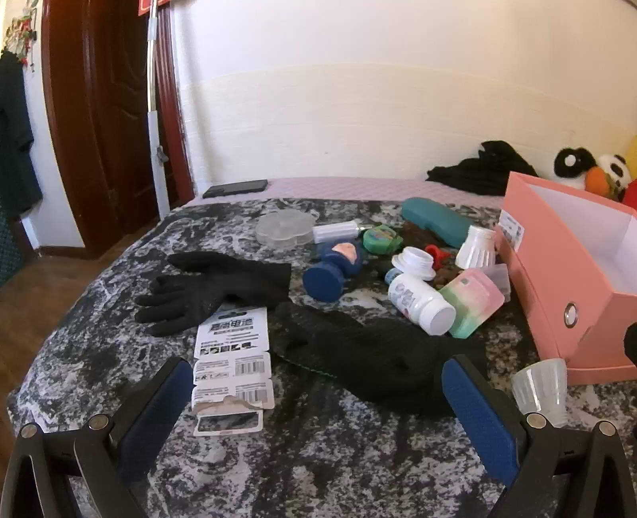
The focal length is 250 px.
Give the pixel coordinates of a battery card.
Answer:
[233, 355]

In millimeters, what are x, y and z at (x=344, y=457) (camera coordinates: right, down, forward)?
(33, 188, 194)

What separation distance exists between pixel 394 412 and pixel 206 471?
20.8cm

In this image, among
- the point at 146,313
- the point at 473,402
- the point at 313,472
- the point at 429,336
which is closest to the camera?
the point at 473,402

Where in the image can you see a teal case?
[433, 221]

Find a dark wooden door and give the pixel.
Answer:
(98,118)

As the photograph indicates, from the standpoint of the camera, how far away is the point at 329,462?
0.628 feet

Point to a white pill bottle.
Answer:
(420, 303)

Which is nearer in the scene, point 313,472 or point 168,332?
point 313,472

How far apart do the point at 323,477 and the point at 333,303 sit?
0.808 ft

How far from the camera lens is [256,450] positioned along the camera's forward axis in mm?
203

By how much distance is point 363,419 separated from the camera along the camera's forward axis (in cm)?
22.8

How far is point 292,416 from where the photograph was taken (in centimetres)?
23.6

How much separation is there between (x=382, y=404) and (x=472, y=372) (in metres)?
0.193

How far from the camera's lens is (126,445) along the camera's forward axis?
0.046m

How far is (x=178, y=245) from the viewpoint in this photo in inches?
21.92

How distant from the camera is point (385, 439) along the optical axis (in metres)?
0.206

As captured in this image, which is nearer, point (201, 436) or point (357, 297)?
point (201, 436)

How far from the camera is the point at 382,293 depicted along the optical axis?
1.275 ft

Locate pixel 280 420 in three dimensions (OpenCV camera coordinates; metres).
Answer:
(-0.033, 0.165, 0.233)

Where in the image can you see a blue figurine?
(332, 267)

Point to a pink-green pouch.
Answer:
(471,303)
